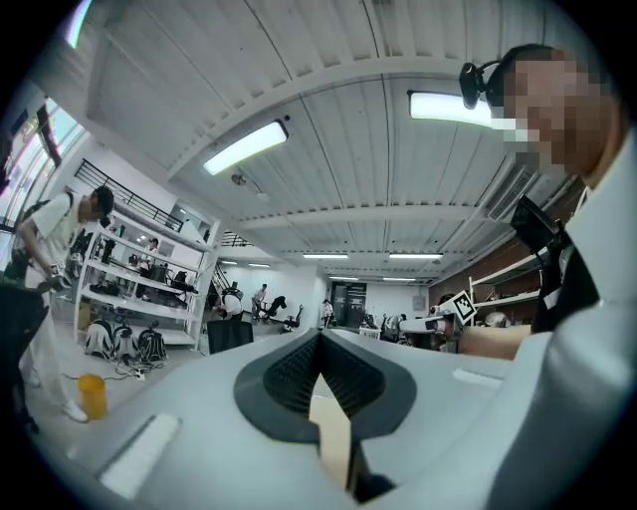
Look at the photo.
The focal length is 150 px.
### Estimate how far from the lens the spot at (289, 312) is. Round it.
5.43 m

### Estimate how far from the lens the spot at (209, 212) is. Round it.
2.72 m

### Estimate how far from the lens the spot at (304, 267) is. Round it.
5.86 m

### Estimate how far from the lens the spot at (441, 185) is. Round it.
1.58 m

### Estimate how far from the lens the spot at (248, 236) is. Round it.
3.79 m

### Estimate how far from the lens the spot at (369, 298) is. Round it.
6.03 m

